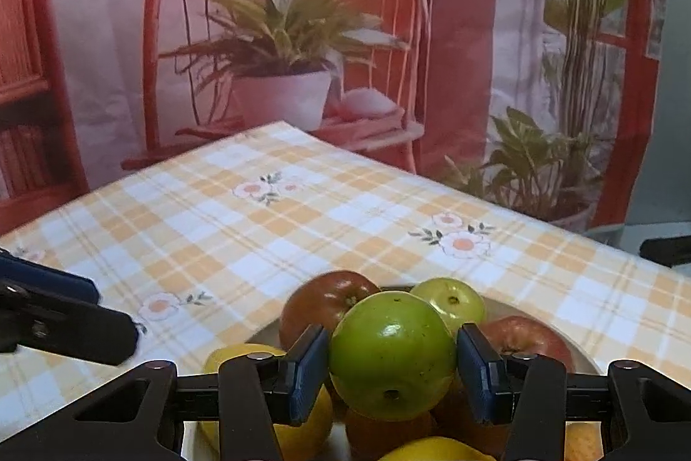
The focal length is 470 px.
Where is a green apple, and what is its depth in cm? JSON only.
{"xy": [391, 366], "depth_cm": 13.2}
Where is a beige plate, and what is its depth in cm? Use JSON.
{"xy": [196, 447], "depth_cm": 17.3}
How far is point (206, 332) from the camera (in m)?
0.273
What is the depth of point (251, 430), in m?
0.067
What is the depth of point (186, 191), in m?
0.438
